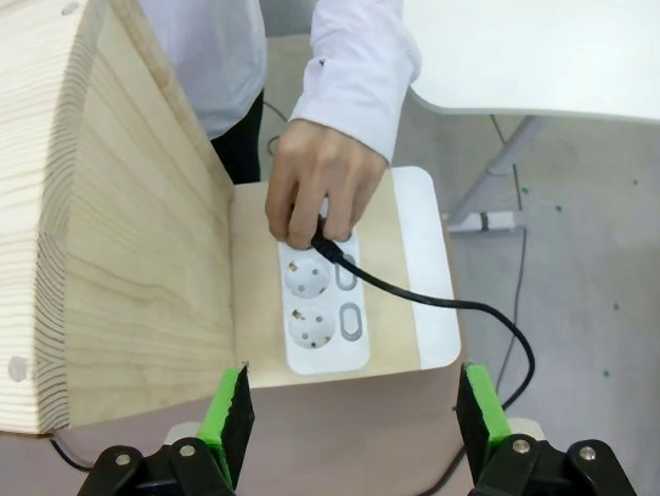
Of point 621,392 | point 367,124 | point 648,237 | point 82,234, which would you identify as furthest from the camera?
point 648,237

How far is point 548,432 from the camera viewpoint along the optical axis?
122.7 cm

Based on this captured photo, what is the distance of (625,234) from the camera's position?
4.557 feet

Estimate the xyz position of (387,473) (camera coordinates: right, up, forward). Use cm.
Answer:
(5.7, -22.9, 40.5)

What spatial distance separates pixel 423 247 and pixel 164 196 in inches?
9.95

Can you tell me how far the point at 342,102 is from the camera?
300 millimetres

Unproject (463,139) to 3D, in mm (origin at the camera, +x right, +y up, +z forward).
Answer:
(481, 396, 1508)

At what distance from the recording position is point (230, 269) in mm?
409

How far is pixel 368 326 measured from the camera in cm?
39.2

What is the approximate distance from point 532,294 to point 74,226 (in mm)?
1434

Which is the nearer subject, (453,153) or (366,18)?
(366,18)

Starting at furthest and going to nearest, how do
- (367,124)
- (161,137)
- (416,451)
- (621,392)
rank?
(621,392)
(416,451)
(367,124)
(161,137)

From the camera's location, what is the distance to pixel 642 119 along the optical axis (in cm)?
53.4

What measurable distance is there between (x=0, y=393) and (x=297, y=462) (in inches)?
14.03

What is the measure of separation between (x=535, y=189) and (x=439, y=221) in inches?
47.66

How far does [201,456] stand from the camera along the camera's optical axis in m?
0.099

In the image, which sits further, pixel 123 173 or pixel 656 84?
pixel 656 84

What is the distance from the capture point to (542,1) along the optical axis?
58.3cm

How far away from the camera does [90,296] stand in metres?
0.148

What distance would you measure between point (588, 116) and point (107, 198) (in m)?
0.615

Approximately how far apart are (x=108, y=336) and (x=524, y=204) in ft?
4.887

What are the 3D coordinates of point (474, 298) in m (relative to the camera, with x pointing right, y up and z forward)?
(0.464, -0.161, 1.353)

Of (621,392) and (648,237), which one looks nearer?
(621,392)
